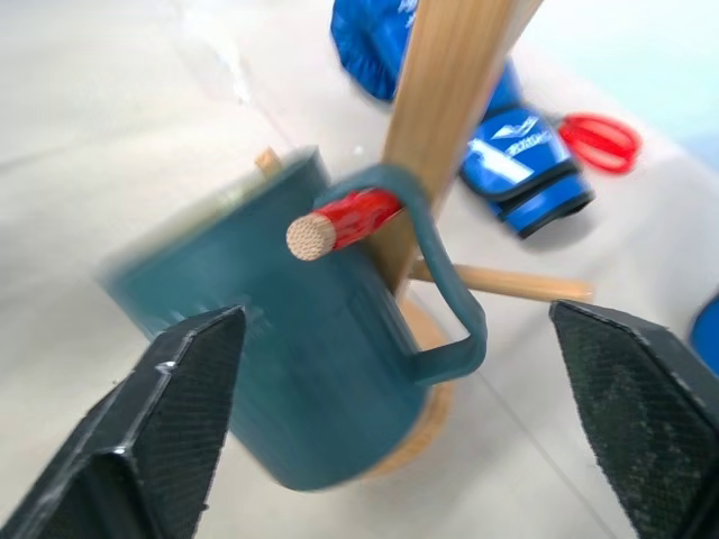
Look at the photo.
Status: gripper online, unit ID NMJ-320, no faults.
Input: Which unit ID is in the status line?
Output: NMJ-320
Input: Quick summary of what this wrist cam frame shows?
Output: A dark teal mug hangs by its handle from a red-wrapped peg on a wooden stand between two black gripper fingers, with small blue boxing gloves and something with red loop handles behind it.
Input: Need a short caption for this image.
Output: Teal mug on a wooden peg stand
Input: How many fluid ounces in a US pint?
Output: A US pint is 16 US fluid ounces.
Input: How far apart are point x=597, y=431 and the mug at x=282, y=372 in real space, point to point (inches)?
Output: 3
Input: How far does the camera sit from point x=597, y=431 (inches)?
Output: 3
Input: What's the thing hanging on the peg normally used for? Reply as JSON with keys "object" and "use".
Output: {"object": "mug", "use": "holding drinks such as coffee or tea"}
